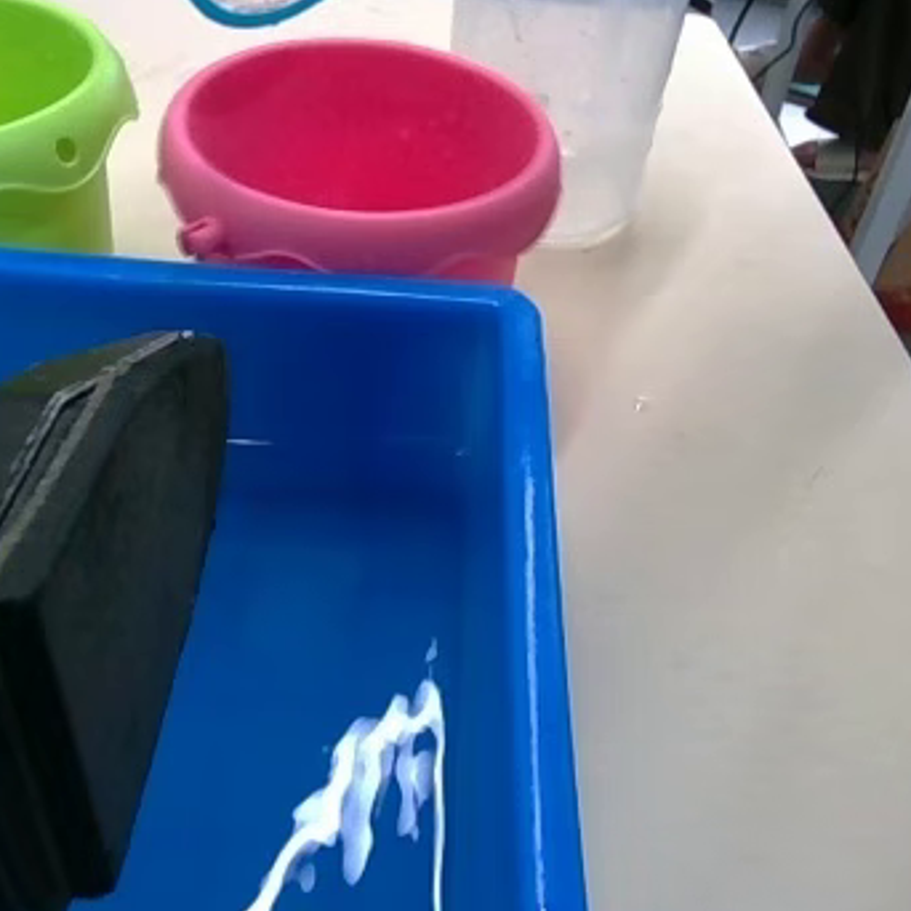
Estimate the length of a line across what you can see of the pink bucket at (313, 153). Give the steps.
Real size ≈ 11.1 cm
Edge pixels: (160, 143), (559, 170)
Size in the image = sqrt((559 - 160)^2 + (170 - 143)^2) = 400 px
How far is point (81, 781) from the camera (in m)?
0.07
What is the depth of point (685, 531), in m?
0.33
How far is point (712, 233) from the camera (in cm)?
47.6
